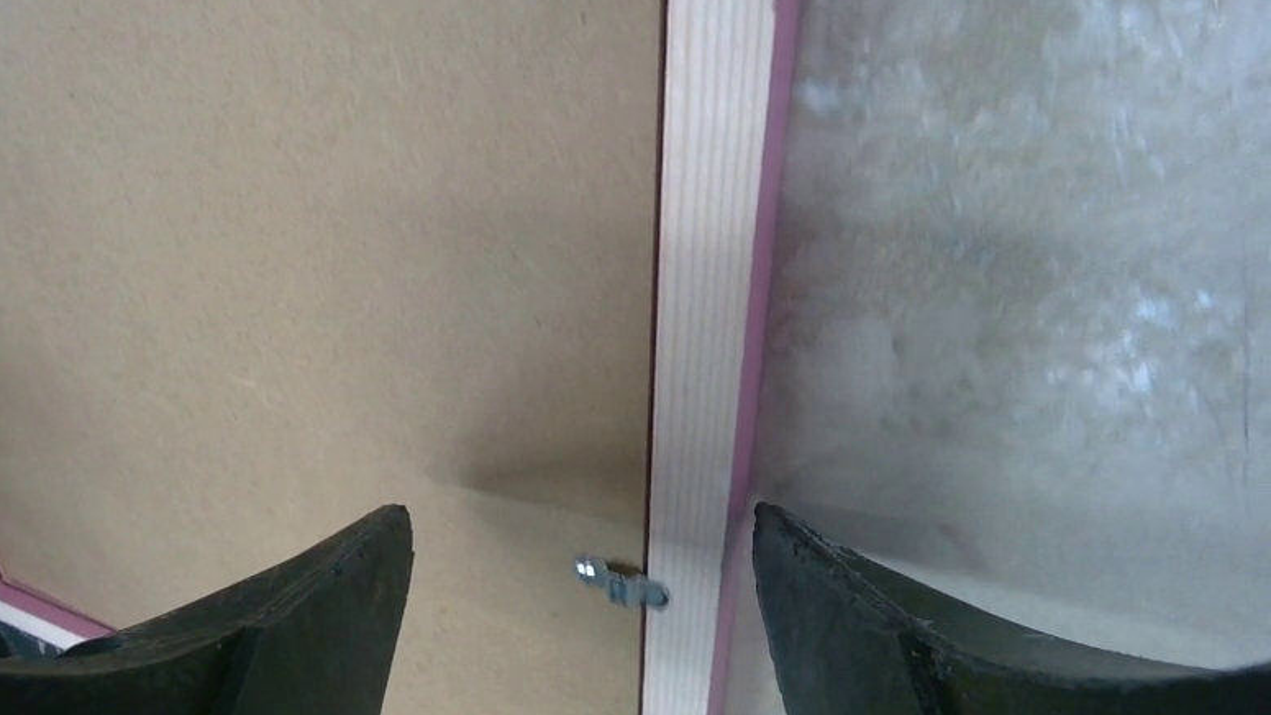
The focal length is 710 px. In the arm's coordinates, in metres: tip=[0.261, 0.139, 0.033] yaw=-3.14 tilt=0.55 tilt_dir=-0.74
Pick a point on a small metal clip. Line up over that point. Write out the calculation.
Small metal clip: at (635, 592)
Spot straight below the gripper: (604, 493)
Offset right in the picture: about 0.009 m
Offset up in the picture: about -0.024 m
Picture right, in the arm's axes = (cos(yaw), sin(yaw)) = (cos(-3.14), sin(-3.14)) = (-1.000, -0.002)
Picture up, in the arm's axes = (-sin(yaw), cos(yaw)) = (0.002, -1.000)
Move = offset right * picture right + offset up * picture up = 0.009 * (-1.000, -0.002) + (-0.024) * (0.002, -1.000) = (-0.009, 0.024) m
New position = tip + move = (0.261, 0.139) + (-0.009, 0.024) = (0.252, 0.163) m
Distance to move = sqrt((-0.009)^2 + 0.024^2) = 0.026 m
Lined up before the move (within 0.02 m)? 0.026 >= 0.02, so no
